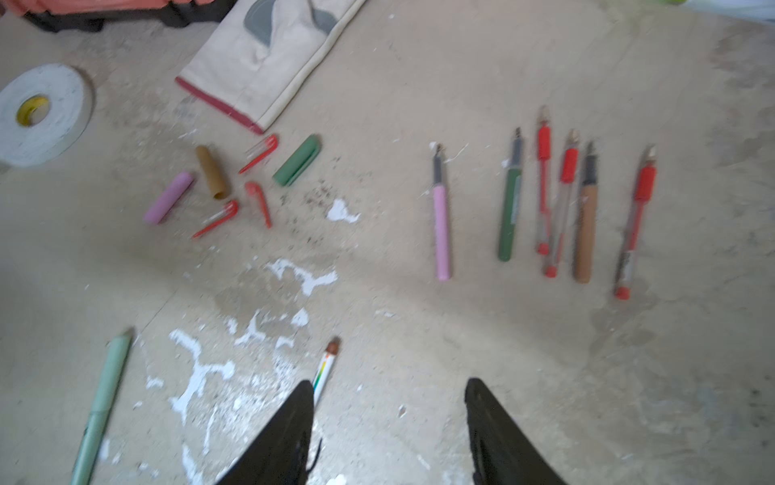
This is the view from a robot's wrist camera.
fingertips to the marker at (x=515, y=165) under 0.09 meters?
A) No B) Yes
A
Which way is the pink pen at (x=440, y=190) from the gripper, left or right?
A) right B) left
A
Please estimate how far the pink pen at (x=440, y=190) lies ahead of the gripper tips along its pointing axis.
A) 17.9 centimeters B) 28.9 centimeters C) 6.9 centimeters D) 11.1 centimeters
A
